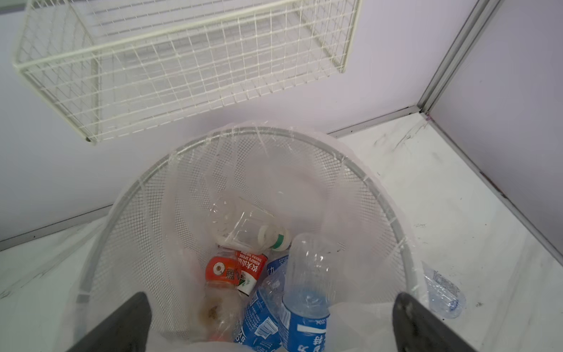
Tell me how far into the scene the surface at (469, 200) sits, measured from the camera. In m, please. Tell me briefly. Answer: Maybe 0.543 metres.
Would the bin at (364, 178) be farther from the viewpoint than the surface at (88, 29)? Answer: Nope
Tell me the distance from the viewpoint to the surface at (110, 146). In m, please. Answer in a sentence. Answer: It's roughly 0.426 metres from the lens.
How far do you reckon the bin at (364, 178) is from the surface at (419, 319) in m? Tell me briefly. Answer: 0.162 metres or so.
How far away does the surface at (422, 331) sit from the point where this was shot in m? Tell me briefly. Answer: 0.080 metres from the camera.
